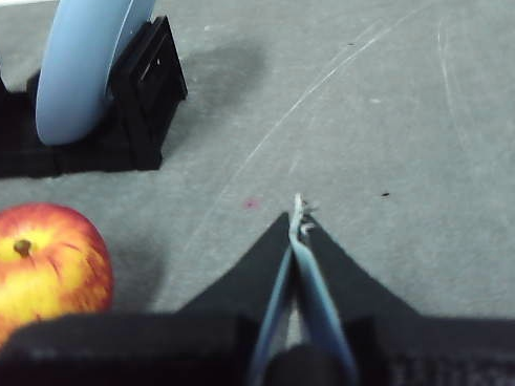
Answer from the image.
Okay so which is closer to the fingers, the blue plate at <100, 14> or the apple at <26, 274>?
[1] the blue plate [2] the apple
2
